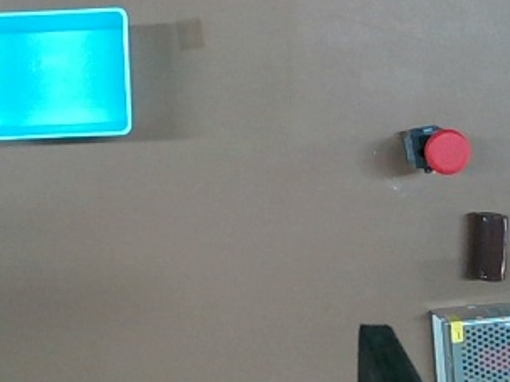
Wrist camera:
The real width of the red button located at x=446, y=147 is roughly 3.9 centimetres.
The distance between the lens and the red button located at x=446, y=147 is 55.0 centimetres.
